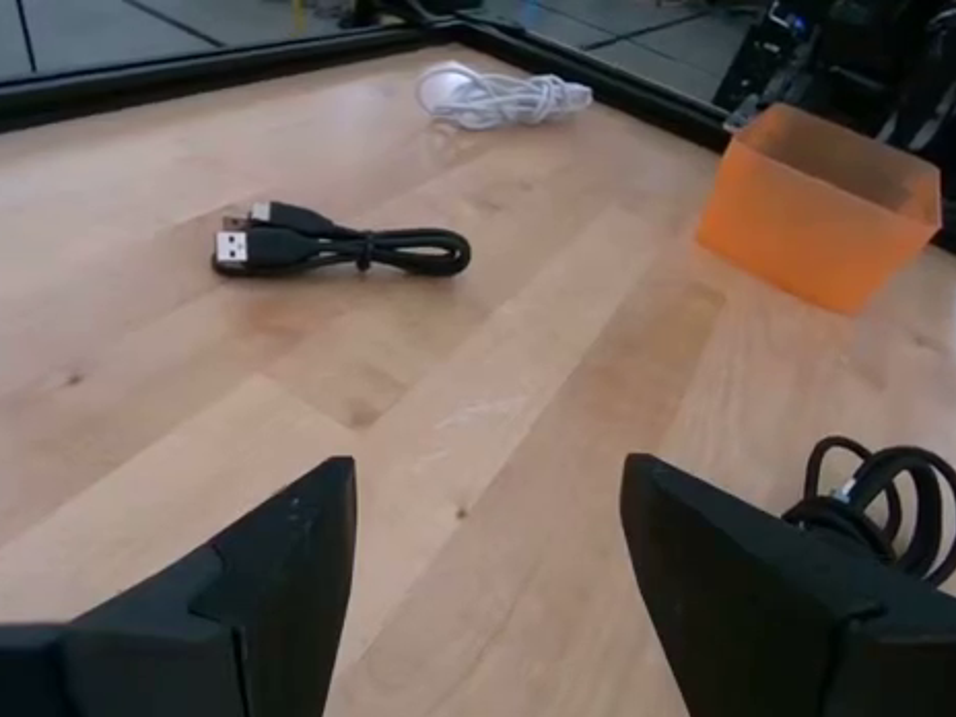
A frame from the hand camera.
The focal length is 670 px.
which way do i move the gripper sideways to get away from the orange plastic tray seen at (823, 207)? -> left
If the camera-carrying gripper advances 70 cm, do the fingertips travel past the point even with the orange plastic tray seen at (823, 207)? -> yes
